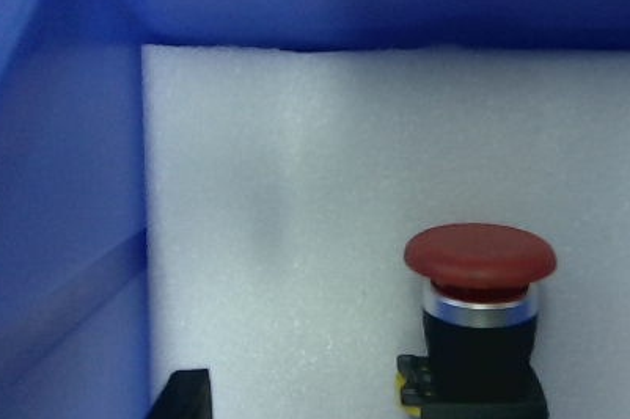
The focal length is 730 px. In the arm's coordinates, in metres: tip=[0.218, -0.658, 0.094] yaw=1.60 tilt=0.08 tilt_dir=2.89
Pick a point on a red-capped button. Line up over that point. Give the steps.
Red-capped button: pixel (465, 256)
Where the gripper would land: (433, 348)
Offset right in the image ≈ 0.009 m
Offset up in the image ≈ 0.024 m
Image right, in the arm's axes = (cos(yaw), sin(yaw)) = (cos(1.60), sin(1.60)) = (-0.029, 1.000)
Image up, in the arm's axes = (-sin(yaw), cos(yaw)) = (-1.000, -0.029)
Move = offset right × image right + offset up × image up = 0.009 × (-0.029, 1.000) + 0.024 × (-1.000, -0.029) = (-0.024, 0.008) m
New position = tip + move = (0.218, -0.658) + (-0.024, 0.008) = (0.194, -0.650) m
Distance to move = √((-0.024)² + 0.008²) = 0.025 m
Lined up to begin with (within 0.02 m)? 0.025 ≥ 0.02, so no
